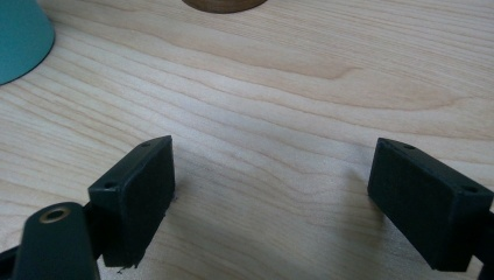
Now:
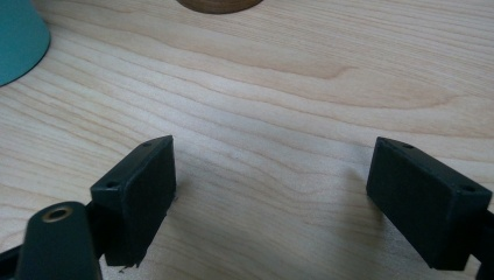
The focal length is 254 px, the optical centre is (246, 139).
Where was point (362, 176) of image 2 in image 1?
[364, 177]
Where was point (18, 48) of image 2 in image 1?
[23, 45]
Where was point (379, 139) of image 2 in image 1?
[380, 140]
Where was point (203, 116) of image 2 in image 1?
[207, 115]
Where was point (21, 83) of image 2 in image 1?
[26, 80]
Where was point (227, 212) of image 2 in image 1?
[231, 212]
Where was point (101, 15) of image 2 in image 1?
[106, 14]
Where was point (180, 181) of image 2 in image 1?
[182, 180]
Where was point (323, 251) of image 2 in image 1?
[326, 252]
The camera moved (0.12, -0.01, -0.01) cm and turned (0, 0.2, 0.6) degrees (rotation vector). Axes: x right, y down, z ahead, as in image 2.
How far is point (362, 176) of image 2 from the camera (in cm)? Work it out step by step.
Match in image 1: (364, 177)
Lens distortion: small
With the camera's turn undone = (364, 177) rotated by (0, -0.2, -0.6) degrees = (363, 176)
Shift in x = 363 − 362 = 1 px, too small to triangulate
Depth ≈ 10.4 cm
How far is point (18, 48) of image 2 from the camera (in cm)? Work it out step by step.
Match in image 1: (23, 45)
Lens distortion: small
With the camera's turn undone = (23, 45) rotated by (0, -0.2, -0.6) degrees = (20, 47)
Shift in x = 20 − 18 = 2 px, too small to triangulate
Depth ≈ 12.4 cm
